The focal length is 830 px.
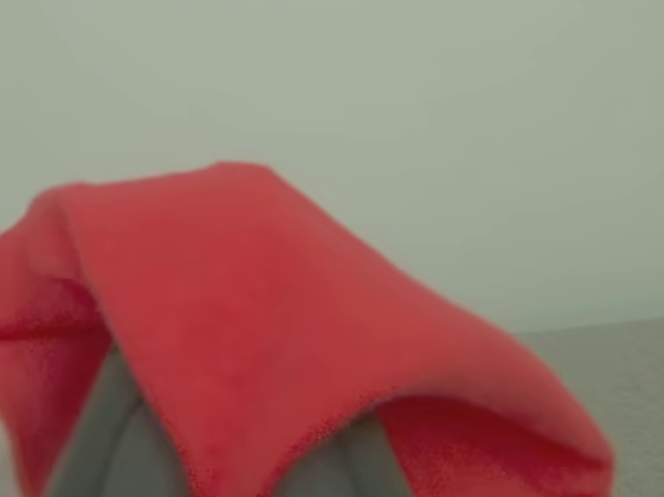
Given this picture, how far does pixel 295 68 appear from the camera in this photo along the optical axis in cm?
77.7

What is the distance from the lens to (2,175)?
0.761m

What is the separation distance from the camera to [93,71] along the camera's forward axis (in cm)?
74.2

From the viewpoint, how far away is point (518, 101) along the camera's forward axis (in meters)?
0.831

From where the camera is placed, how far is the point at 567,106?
0.843 meters

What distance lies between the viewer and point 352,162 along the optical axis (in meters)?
0.822

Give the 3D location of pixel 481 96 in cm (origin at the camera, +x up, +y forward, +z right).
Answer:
(14.6, 82.2, 13.9)

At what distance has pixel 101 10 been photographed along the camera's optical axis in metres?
0.724

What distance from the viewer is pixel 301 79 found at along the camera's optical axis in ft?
2.566

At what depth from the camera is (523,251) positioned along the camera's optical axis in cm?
89.2
